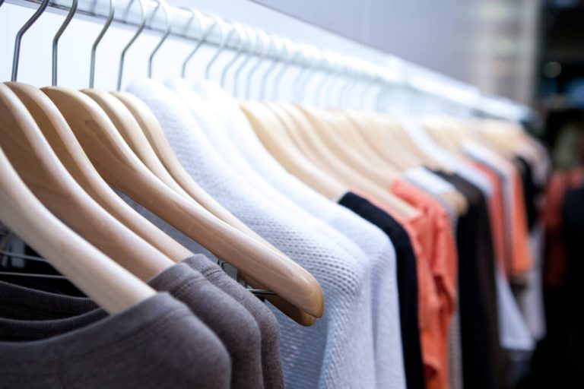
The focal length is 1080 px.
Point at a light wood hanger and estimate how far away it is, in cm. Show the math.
Pixel: (171, 170)
Endpoints: (125, 93), (301, 323)
Span in pixels = √((301 - 125)² + (323 - 93)²) = 290 px
Actual span ≈ 20.4 cm
Depth = focal length × actual span / span in pixels = 1080 × 20.4 / 290 = 76.0 cm
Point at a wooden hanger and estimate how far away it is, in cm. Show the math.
Pixel: (182, 207)
Endpoints: (42, 89), (321, 314)
Span in pixels = √((321 - 42)² + (314 - 89)²) = 358 px
Actual span ≈ 23.7 cm
Depth = focal length × actual span / span in pixels = 1080 × 23.7 / 358 = 71.5 cm
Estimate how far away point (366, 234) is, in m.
0.829
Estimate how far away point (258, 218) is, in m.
0.783
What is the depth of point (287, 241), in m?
0.775
